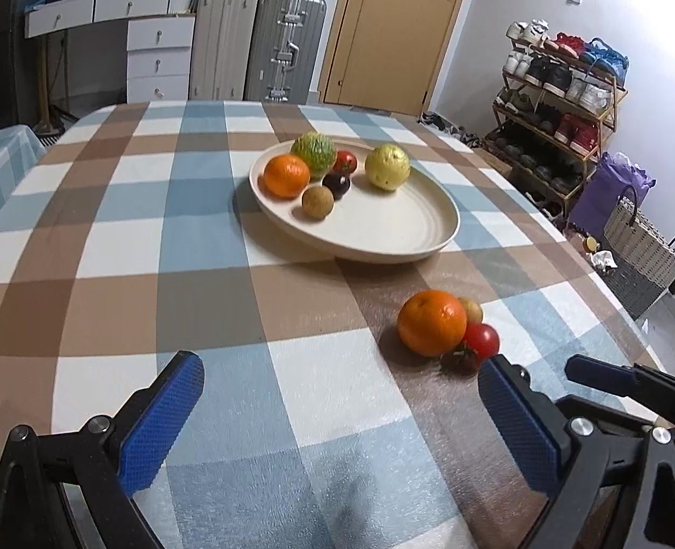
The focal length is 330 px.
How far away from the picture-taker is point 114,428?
6.4 centimetres

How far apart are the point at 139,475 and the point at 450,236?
27.3cm

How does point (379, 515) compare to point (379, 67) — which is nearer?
point (379, 515)

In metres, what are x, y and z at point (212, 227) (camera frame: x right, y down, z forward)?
(-0.101, -0.037, 0.251)

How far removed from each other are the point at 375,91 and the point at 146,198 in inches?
95.98

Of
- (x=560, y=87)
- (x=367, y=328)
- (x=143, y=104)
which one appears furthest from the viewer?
(x=560, y=87)

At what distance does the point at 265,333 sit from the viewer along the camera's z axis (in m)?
0.193

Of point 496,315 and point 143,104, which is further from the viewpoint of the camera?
point 143,104

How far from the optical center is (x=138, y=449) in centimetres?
6.5

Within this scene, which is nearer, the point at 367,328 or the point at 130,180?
the point at 367,328

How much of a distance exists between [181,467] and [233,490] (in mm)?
26

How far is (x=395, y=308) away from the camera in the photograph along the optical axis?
0.759 ft

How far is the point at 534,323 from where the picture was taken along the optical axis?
250 mm

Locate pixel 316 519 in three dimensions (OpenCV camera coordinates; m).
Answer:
(-0.010, 0.113, 0.121)

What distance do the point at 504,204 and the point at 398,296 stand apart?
0.288m

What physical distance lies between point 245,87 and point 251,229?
1.633 m

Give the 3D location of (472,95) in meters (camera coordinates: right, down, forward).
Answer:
(1.009, -1.319, 2.052)

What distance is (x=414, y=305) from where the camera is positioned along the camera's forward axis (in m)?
0.193

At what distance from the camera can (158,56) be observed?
1198 millimetres

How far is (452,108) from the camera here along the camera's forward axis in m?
2.289

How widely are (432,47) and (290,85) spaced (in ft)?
4.435

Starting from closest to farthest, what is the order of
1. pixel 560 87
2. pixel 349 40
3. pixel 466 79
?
pixel 560 87 < pixel 349 40 < pixel 466 79

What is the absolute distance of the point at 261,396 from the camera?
0.163 meters
